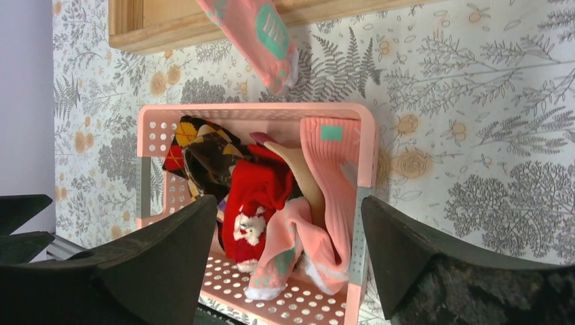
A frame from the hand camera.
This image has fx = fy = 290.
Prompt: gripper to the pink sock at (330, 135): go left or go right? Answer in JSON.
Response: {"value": "right"}

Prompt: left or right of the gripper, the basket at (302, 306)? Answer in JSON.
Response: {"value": "right"}

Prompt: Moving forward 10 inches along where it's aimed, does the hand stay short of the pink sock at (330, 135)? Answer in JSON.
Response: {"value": false}

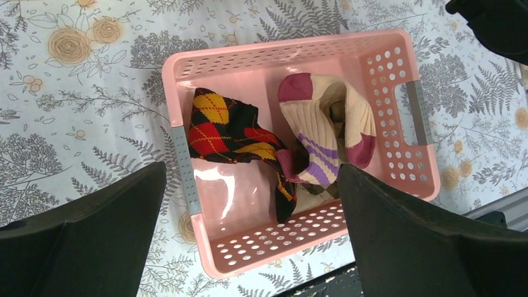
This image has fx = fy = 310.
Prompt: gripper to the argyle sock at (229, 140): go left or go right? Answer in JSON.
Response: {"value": "left"}

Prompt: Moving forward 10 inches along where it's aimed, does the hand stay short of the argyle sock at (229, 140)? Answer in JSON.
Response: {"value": false}

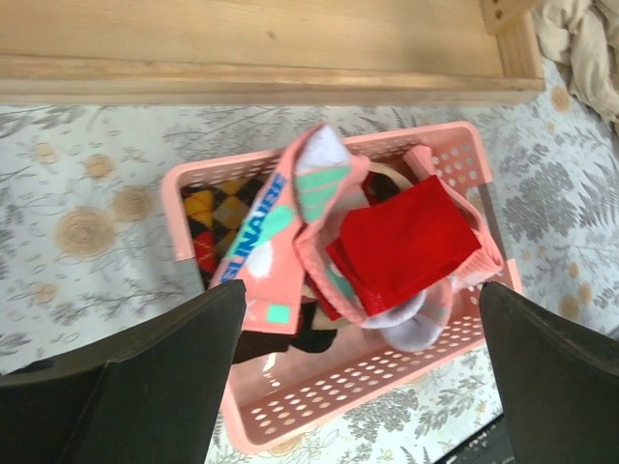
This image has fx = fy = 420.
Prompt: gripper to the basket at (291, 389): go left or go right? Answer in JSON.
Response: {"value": "left"}

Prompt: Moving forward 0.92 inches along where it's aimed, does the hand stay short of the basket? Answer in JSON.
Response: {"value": true}

